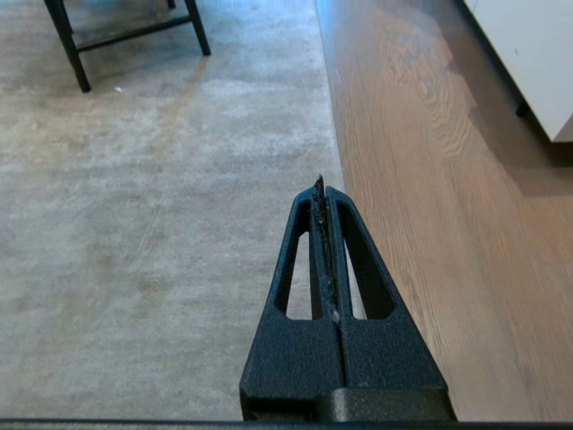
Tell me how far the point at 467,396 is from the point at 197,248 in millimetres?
604

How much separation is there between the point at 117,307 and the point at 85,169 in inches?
16.39

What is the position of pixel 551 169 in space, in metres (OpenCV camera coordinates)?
(0.675, -0.116, 0.979)

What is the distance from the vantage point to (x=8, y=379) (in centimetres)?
71.3

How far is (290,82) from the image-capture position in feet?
3.937

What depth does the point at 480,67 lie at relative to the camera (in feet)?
4.076

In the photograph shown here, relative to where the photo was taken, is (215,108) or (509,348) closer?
(509,348)

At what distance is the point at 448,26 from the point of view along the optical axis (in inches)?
54.60

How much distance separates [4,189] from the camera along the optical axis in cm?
97.5

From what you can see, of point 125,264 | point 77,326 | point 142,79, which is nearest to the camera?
point 77,326

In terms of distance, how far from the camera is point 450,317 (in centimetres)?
76.1

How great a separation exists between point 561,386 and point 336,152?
685 millimetres

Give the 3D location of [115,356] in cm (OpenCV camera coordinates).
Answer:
(-32.6, 27.0, 73.0)

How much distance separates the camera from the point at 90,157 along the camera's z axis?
3.387 ft

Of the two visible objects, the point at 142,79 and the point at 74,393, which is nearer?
the point at 74,393

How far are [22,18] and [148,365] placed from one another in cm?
146.1

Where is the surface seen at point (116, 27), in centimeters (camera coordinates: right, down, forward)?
(-61.5, -67.8, 140.3)

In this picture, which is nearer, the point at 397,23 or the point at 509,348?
the point at 509,348

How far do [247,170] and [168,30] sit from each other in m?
0.739

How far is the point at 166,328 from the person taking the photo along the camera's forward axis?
75.7cm

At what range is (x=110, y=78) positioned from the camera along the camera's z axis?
1234 mm

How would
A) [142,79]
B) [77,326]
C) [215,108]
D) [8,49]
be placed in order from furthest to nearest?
[8,49], [142,79], [215,108], [77,326]

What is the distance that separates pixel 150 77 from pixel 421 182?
0.887 m
